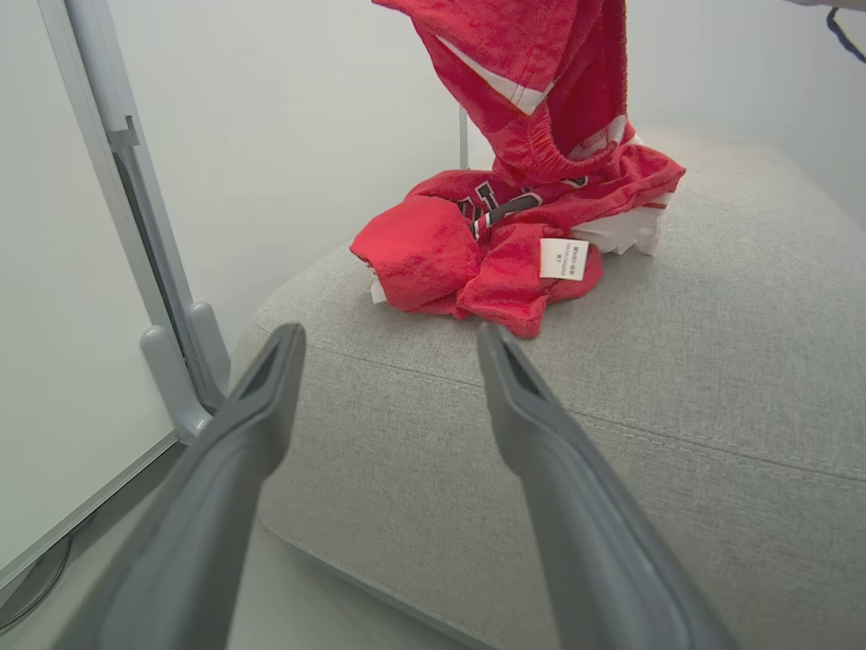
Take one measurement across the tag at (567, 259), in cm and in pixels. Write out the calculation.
Real span ≈ 2.8 cm
Opposite edges: (540, 257), (586, 261)
Span in pixels = √((586 − 540)² + (261 − 257)²) = 46 px
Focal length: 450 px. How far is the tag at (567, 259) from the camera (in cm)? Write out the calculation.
Depth = focal length × real span / span in pixels = 450 × 2.8 / 46 = 27.4 cm
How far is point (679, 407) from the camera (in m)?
0.24
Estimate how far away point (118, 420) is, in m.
0.57
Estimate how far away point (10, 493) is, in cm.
46.9
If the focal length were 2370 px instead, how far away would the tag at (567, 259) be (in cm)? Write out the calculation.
Depth = focal length × real span / span in pixels = 2370 × 2.8 / 46 = 144.3 cm
